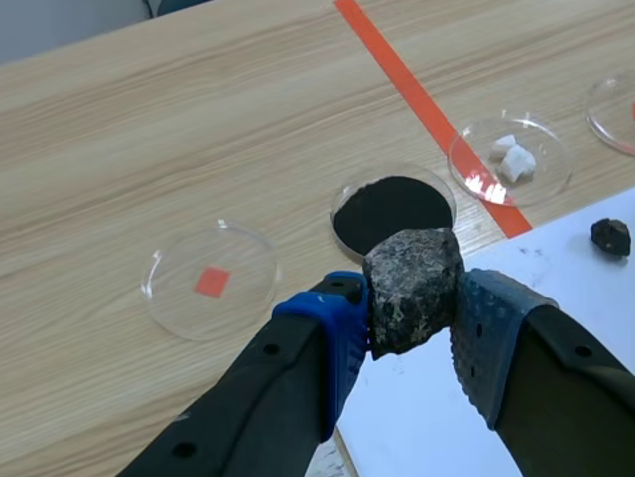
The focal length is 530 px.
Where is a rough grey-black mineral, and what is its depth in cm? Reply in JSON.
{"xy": [413, 271], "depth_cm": 14.2}
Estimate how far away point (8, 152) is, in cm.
41.3
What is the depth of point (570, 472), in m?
0.100
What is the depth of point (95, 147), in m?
0.411
